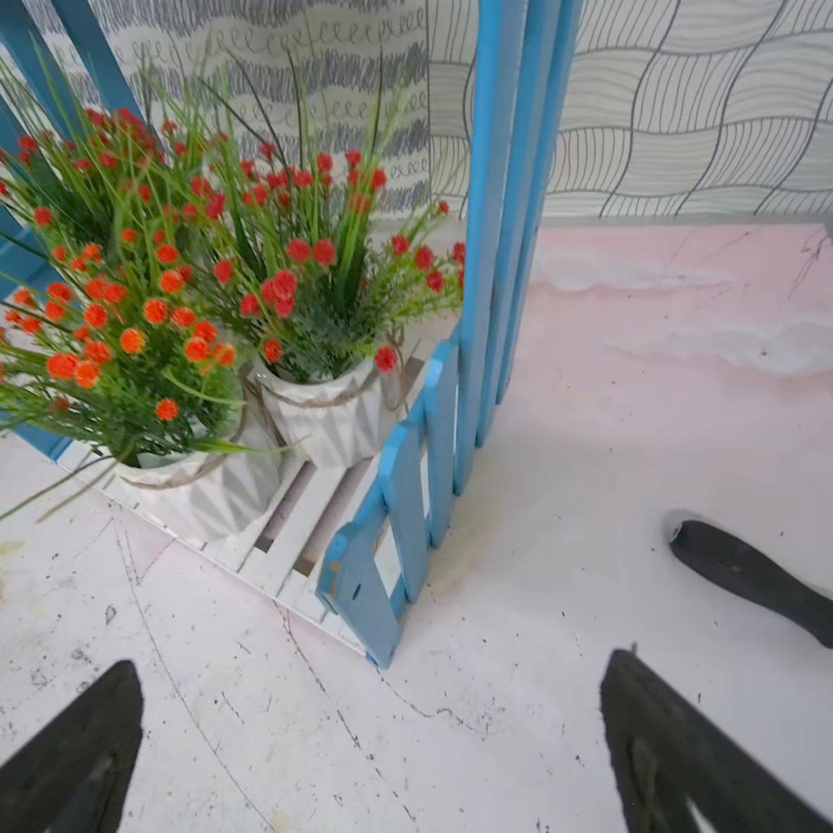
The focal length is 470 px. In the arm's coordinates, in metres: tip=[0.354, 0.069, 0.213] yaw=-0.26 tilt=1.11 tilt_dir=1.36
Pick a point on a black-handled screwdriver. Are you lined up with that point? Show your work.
Black-handled screwdriver: at (720, 558)
Where the gripper would land if lowered vertically: (408, 752)
Offset right in the picture: about 0.180 m
Offset up in the picture: about 0.083 m
Picture right, in the arm's axes = (cos(yaw), sin(yaw)) = (cos(-0.26), sin(-0.26)) = (0.966, -0.257)
Picture up, in the arm's axes = (-sin(yaw), cos(yaw)) = (0.257, 0.966)
Move = offset right * picture right + offset up * picture up = 0.180 * (0.966, -0.257) + 0.083 * (0.257, 0.966) = (0.195, 0.034) m
Goal = tip + move = (0.354, 0.069) + (0.195, 0.034) = (0.549, 0.103) m
Length of the move = sqrt(0.195^2 + 0.034^2) = 0.198 m
Lined up (within 0.02 m)? 0.198 >= 0.02, so no
